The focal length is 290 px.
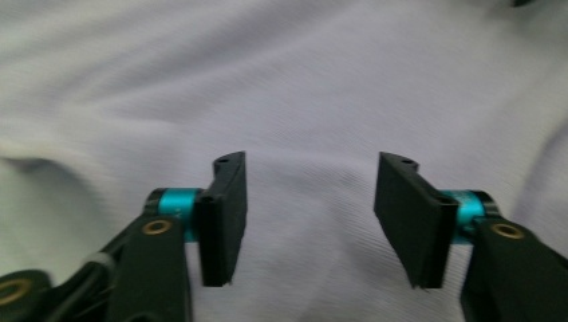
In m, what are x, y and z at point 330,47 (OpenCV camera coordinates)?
(0.031, -0.077, 0.197)

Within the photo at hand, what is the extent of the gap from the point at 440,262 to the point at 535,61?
211 mm

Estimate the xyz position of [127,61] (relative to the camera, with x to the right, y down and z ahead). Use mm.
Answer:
(-98, -63, 181)

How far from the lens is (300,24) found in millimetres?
210

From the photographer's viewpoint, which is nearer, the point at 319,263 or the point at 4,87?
the point at 319,263

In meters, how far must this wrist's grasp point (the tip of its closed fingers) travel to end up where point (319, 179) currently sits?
0.031

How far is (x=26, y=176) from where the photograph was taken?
0.136m

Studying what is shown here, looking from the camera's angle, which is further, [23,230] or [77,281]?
[23,230]

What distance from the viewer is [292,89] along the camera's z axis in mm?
175

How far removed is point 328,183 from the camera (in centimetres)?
14.2

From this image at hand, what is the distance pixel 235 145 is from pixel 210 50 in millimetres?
78

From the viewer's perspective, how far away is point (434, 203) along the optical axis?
7.1 centimetres

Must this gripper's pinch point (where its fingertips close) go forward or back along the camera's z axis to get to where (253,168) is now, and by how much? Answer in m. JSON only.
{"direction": "forward", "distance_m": 0.031}

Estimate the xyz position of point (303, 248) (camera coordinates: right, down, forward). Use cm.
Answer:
(0.8, 3.8, 12.5)

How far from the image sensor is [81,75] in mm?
173

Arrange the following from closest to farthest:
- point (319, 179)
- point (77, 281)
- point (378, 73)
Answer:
point (77, 281), point (319, 179), point (378, 73)

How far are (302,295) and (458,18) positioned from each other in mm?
236

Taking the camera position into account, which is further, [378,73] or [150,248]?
[378,73]

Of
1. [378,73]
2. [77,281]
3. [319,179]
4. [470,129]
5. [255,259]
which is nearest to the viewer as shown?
[77,281]

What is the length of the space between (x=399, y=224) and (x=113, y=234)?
104mm

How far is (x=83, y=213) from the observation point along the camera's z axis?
128 mm

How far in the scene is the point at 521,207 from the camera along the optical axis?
0.141 meters

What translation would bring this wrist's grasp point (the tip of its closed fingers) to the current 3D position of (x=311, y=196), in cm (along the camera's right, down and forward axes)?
(0.3, 0.9, 2.4)

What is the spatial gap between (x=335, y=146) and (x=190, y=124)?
79 mm

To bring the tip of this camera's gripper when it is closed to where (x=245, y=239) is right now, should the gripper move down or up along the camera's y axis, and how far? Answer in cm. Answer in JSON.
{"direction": "down", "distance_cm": 2.6}

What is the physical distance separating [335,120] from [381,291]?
0.090 meters

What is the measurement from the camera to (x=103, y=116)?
0.157m
